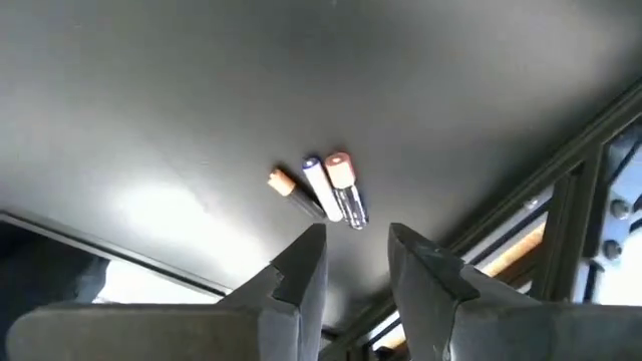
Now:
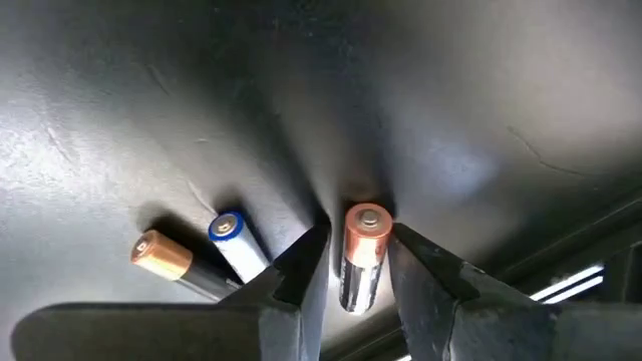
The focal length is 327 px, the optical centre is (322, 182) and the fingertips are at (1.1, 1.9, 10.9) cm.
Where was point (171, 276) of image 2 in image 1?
[283, 193]
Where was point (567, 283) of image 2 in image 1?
[534, 206]
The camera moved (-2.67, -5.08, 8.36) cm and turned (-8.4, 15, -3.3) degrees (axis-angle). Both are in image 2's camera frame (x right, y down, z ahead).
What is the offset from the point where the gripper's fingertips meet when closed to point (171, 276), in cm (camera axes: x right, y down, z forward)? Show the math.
In image 1: (283, 193)
Lens distortion: small
Corrected for the turn = (283, 193) rotated by (8.4, -15, 3.3) degrees = (191, 139)
Shift in y = 139 - 276 = -137 px
Pixels from centre = 139 - 182 = -43 px
Depth = (focal length * move down - pixels from centre * move ahead) / shift = (327 * (-5.08) - (-43) * 8.36) / (-137) = (-1661.16 - (-359.48)) / (-137) = -1301.68 / (-137) = 9.5 cm
Right of the camera = (x - centre x) * depth / focal length = (171 - 322) * 9.5 / 327 = -4.4 cm
Down from the camera = (y - centre y) * depth / focal length = (276 - 182) * 9.5 / 327 = 2.7 cm
From the fingertips = (right, down, depth) - fingertips = (-4.4, 2.7, 9.5) - (1.1, 1.9, 10.9) = (-5.5, 0.8, -1.4) cm
Would closing now pinch that exact spot? no
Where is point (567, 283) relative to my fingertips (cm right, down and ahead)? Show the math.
In image 1: (534, 206)
Lens distortion: small
Corrected for the turn = (534, 206) rotated by (8.4, -15, 3.3) degrees = (427, 166)
Shift in x = 427 - 567 = -140 px
Pixels from centre = 427 - 322 = 105 px
Depth = (focal length * move right - pixels from centre * move ahead) / shift = (327 * (-2.67) - 105 * 8.36) / (-140) = (-873.09 - 877.8) / (-140) = -1750.89 / (-140) = 12.5 cm
Right of the camera = (x - centre x) * depth / focal length = (567 - 322) * 12.5 / 327 = 9.4 cm
Down from the camera = (y - centre y) * depth / focal length = (283 - 182) * 12.5 / 327 = 3.9 cm
From the fingertips = (right, down, depth) - fingertips = (9.4, 3.9, 12.5) - (1.1, 1.9, 10.9) = (8.3, 2.0, 1.6) cm
Would closing now pinch that exact spot? no
